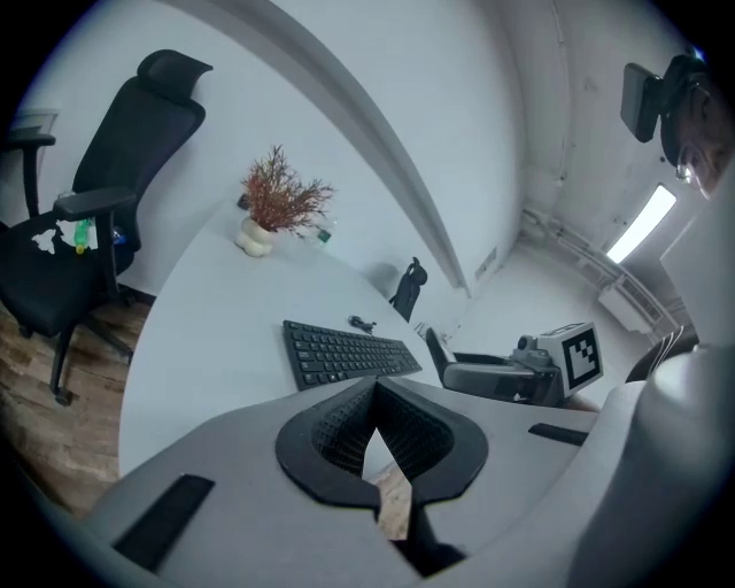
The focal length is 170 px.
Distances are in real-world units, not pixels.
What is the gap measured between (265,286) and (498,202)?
2283 mm

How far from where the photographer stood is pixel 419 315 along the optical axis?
2.467 meters

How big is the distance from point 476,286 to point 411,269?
1.990m

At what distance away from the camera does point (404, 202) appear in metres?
1.130

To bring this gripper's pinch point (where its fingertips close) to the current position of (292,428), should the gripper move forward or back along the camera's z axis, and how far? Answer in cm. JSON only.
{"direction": "back", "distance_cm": 5.9}

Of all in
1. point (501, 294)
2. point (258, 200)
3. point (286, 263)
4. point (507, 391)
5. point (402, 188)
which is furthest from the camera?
point (501, 294)

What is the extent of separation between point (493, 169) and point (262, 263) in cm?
189.4

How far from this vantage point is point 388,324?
28.93 inches

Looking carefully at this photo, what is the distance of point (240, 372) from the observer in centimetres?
16.7

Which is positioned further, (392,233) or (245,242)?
(392,233)

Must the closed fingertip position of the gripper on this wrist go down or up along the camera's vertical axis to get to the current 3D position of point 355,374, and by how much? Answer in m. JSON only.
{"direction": "down", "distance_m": 0.093}

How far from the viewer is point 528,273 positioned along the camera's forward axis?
2534mm

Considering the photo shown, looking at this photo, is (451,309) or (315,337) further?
(451,309)

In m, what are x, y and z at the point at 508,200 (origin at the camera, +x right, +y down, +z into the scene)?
(1.660, -1.152, 1.650)

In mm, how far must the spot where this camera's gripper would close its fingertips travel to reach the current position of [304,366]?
166

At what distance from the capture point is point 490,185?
4.261 ft

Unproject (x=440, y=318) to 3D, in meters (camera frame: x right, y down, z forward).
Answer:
(1.258, 0.461, 3.085)

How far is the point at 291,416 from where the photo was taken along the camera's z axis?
59 millimetres

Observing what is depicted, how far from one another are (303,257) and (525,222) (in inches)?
138.38

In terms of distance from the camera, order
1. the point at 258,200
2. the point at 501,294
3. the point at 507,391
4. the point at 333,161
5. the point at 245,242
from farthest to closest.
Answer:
the point at 501,294
the point at 333,161
the point at 245,242
the point at 258,200
the point at 507,391

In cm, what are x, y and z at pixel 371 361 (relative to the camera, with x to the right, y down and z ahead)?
(-0.3, 15.0, 37.1)

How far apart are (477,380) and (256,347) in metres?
0.277

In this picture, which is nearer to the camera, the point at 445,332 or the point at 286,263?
the point at 286,263

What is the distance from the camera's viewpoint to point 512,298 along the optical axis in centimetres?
261.6

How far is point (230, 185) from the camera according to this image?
551 mm

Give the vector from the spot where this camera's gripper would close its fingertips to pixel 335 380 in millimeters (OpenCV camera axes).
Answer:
(-65, 82, 139)

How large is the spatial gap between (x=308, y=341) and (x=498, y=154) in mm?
2002
